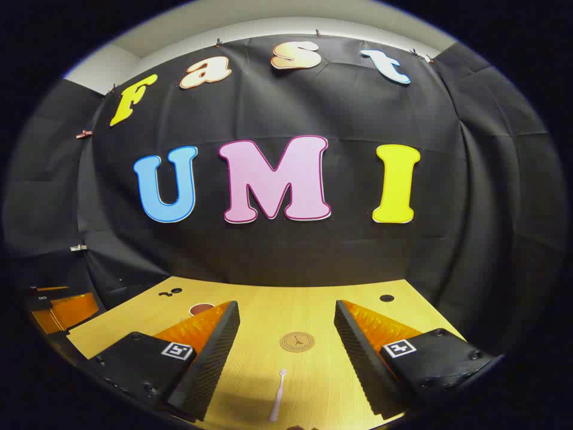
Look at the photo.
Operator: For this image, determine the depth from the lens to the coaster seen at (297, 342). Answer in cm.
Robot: about 38.9cm
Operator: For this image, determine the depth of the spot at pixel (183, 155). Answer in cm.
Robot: about 59.9cm
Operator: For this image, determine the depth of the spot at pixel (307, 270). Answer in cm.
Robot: about 67.7cm
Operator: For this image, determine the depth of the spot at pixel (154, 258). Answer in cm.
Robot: about 70.1cm
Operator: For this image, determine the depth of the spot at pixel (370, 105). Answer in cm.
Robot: about 53.8cm
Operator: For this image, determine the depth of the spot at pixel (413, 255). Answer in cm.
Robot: about 61.7cm
